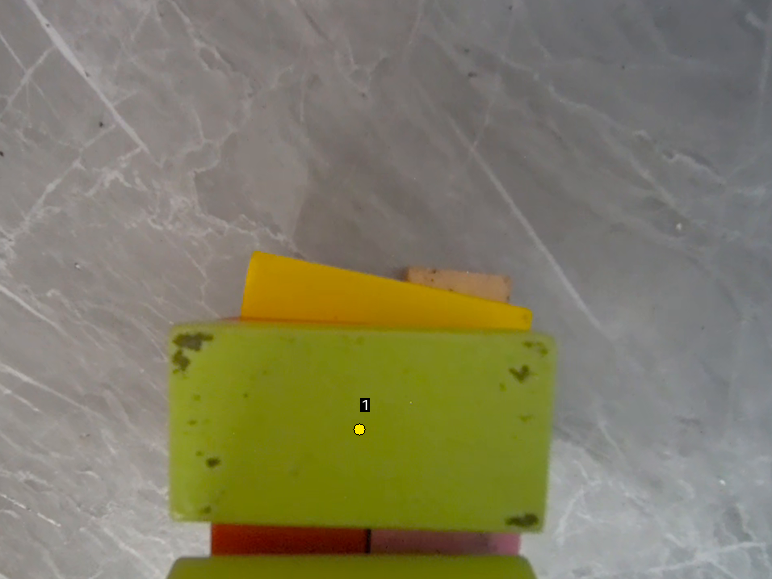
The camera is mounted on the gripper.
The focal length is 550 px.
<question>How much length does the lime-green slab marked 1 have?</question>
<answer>0.059 m</answer>
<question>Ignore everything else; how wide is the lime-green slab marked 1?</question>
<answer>0.030 m</answer>
